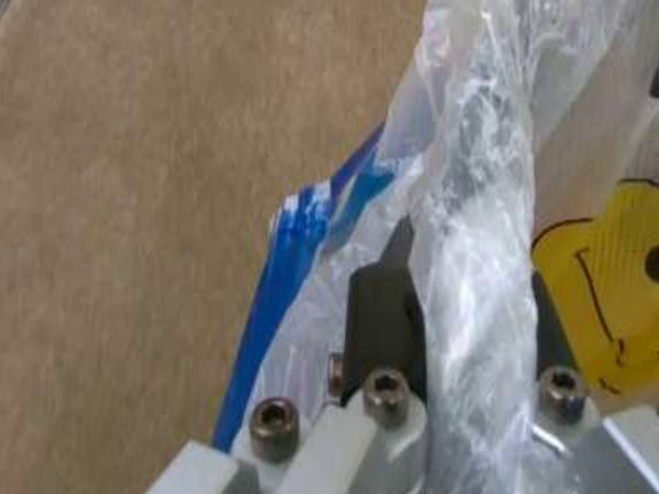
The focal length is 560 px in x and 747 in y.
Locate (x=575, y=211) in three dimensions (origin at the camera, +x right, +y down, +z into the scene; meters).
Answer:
(0.093, -0.010, 0.202)

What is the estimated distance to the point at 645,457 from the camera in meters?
0.076

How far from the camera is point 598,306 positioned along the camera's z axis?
0.226 metres

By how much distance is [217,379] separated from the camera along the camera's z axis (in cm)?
47.6

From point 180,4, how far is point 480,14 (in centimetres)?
52.1

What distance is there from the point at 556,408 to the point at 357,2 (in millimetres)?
652

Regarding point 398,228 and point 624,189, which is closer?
point 398,228

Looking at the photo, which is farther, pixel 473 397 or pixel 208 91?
pixel 208 91

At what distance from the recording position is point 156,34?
0.565 meters

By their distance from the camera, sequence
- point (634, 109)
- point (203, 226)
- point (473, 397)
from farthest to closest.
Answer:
1. point (203, 226)
2. point (634, 109)
3. point (473, 397)

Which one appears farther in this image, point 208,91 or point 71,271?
point 208,91

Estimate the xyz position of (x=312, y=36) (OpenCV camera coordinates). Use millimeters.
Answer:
(-19, -182, 650)

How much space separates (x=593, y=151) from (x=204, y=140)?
0.423m

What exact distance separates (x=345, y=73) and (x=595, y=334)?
1.525ft

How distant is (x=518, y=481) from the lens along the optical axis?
92mm

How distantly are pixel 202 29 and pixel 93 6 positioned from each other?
100mm

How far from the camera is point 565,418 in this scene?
3.73 inches

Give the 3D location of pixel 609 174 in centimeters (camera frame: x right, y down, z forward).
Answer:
(9.9, -1.9, 19.0)

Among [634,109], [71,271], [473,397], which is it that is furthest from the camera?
[71,271]

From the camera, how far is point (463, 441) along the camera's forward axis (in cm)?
9.7

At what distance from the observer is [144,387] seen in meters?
0.452

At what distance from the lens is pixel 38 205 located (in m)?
0.469

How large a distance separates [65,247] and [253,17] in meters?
0.276
